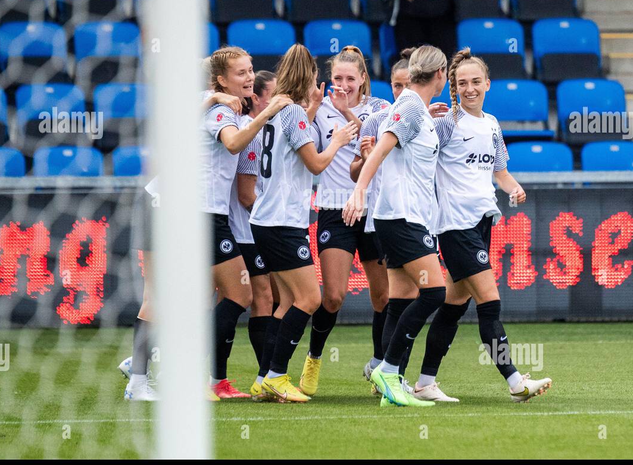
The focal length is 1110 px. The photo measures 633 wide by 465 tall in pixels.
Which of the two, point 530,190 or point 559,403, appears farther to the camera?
point 530,190

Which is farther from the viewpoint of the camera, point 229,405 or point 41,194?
point 41,194

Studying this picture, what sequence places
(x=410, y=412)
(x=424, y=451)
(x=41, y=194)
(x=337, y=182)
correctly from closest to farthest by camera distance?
(x=424, y=451) → (x=410, y=412) → (x=337, y=182) → (x=41, y=194)

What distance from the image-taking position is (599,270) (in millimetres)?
9680

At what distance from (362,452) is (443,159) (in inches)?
83.4

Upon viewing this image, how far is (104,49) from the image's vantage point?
9.83 metres

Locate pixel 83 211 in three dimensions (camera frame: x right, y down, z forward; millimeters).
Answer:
(-1940, -176, 9315)

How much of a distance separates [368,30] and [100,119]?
203 inches

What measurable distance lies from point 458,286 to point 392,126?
102 centimetres

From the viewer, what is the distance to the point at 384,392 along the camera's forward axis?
5.94 m

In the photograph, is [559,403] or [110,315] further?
[110,315]

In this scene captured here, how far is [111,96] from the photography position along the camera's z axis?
7.08m

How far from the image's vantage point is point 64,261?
9217 millimetres

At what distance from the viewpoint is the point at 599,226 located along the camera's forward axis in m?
9.63

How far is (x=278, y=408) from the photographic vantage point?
5.91 m

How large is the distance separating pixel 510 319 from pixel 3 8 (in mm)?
5835

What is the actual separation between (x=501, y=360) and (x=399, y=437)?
3.76 feet

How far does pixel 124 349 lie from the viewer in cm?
852

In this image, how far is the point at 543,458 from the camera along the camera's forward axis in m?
4.48

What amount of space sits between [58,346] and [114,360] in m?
0.76

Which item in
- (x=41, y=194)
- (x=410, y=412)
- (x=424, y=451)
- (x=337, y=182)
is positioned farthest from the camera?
(x=41, y=194)

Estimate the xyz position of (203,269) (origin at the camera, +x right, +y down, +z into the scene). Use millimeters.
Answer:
(-312, 101, 3074)

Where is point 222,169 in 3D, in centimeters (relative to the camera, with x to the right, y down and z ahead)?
(-53, -35, 625)
